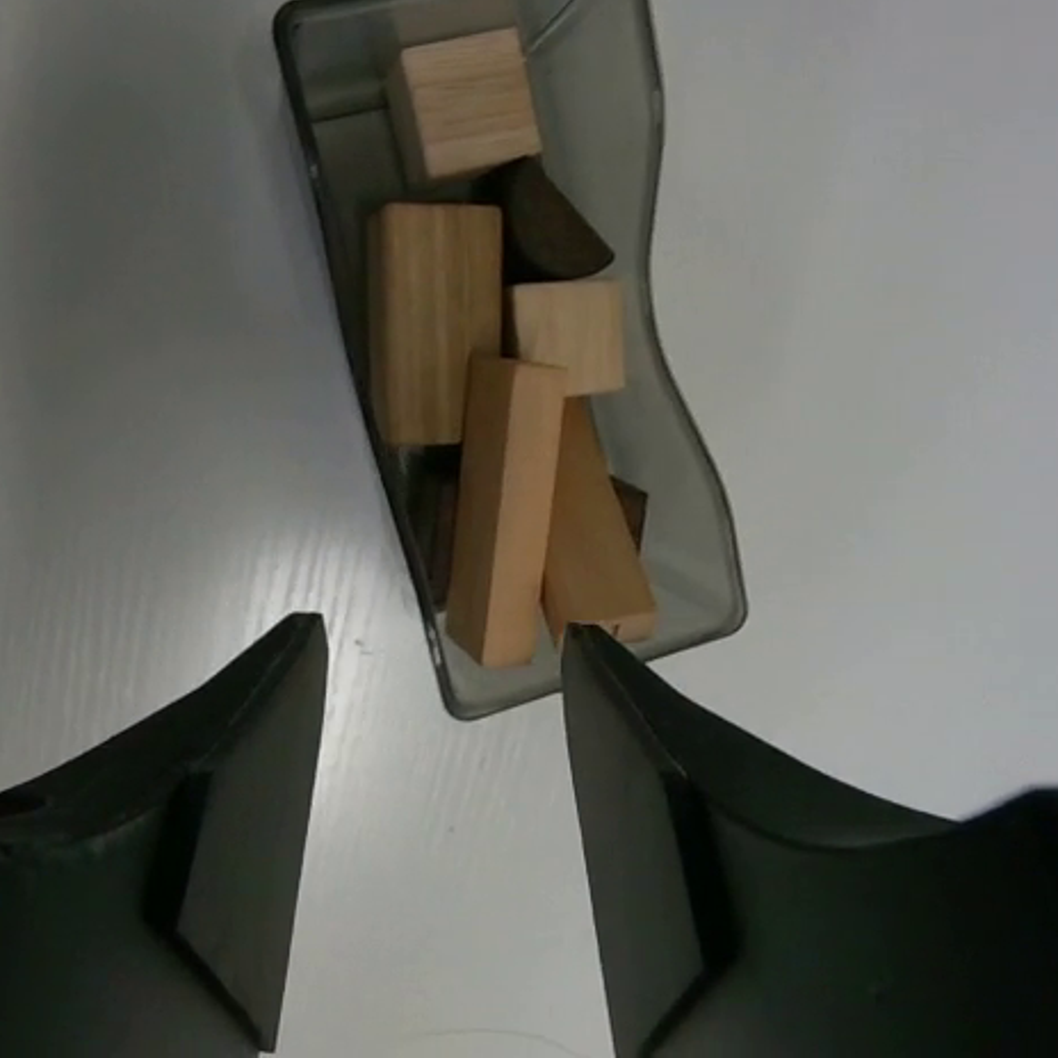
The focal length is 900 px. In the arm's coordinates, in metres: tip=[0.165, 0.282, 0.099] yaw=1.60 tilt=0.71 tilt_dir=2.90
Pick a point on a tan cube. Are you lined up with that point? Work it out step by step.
Tan cube: pixel (464, 112)
Where the gripper would land if lowered straight down: (348, 526)
Error right in the picture ≈ 0.027 m
Error up in the picture ≈ 0.106 m
Picture right, in the arm's axes = (cos(yaw), sin(yaw)) = (cos(1.60), sin(1.60)) = (-0.029, 1.000)
Picture up, in the arm's axes = (-sin(yaw), cos(yaw)) = (-1.000, -0.029)
Move = error right · picture right + error up · picture up = 0.027 · (-0.029, 1.000) + 0.106 · (-1.000, -0.029) = (-0.107, 0.024) m
Goal = tip + move = (0.165, 0.282) + (-0.107, 0.024) = (0.058, 0.306) m
Distance to move = √((-0.107)² + 0.024²) = 0.110 m
Lined up (within 0.02 m)? 0.110 ≥ 0.02, so no
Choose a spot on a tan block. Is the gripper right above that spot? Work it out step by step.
Tan block: pixel (432, 254)
Where the gripper would land if lowered straight down: (348, 526)
Error right in the picture ≈ 0.019 m
Error up in the picture ≈ 0.072 m
Picture right, in the arm's axes = (cos(yaw), sin(yaw)) = (cos(1.60), sin(1.60)) = (-0.029, 1.000)
Picture up, in the arm's axes = (-sin(yaw), cos(yaw)) = (-1.000, -0.029)
Move = error right · picture right + error up · picture up = 0.019 · (-0.029, 1.000) + 0.072 · (-1.000, -0.029) = (-0.073, 0.017) m
Goal = tip + move = (0.165, 0.282) + (-0.073, 0.017) = (0.092, 0.299) m
Distance to move = √((-0.073)² + 0.017²) = 0.075 m
Lined up (within 0.02 m)? 0.075 ≥ 0.02, so no
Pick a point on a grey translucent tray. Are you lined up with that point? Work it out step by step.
Grey translucent tray: pixel (580, 14)
Where the gripper would land if lowered straight down: (348, 526)
Error right in the picture ≈ 0.067 m
Error up in the picture ≈ 0.142 m
Picture right, in the arm's axes = (cos(yaw), sin(yaw)) = (cos(1.60), sin(1.60)) = (-0.029, 1.000)
Picture up, in the arm's axes = (-sin(yaw), cos(yaw)) = (-1.000, -0.029)
Move = error right · picture right + error up · picture up = 0.067 · (-0.029, 1.000) + 0.142 · (-1.000, -0.029) = (-0.144, 0.063) m
Goal = tip + move = (0.165, 0.282) + (-0.144, 0.063) = (0.021, 0.345) m
Distance to move = √((-0.144)² + 0.063²) = 0.157 m
Lined up (within 0.02 m)? 0.157 ≥ 0.02, so no
